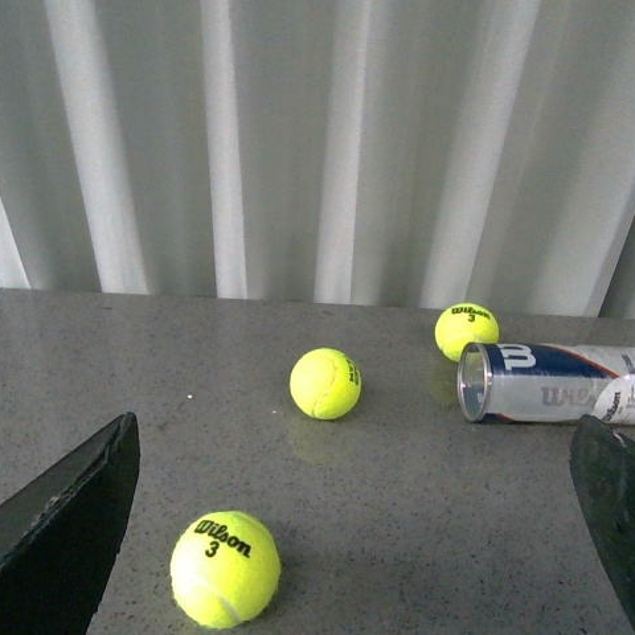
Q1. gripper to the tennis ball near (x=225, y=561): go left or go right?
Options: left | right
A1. left

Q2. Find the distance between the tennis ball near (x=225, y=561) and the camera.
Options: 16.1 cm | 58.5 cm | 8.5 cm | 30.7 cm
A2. 30.7 cm

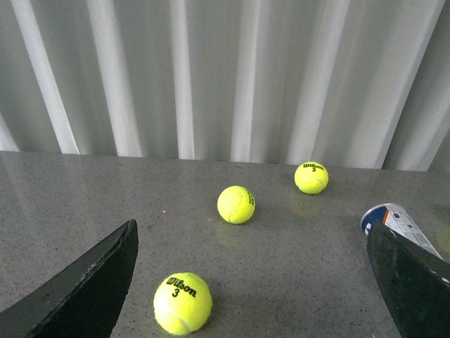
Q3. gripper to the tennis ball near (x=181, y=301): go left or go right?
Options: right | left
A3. left

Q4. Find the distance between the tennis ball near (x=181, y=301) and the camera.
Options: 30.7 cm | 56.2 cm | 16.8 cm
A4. 30.7 cm

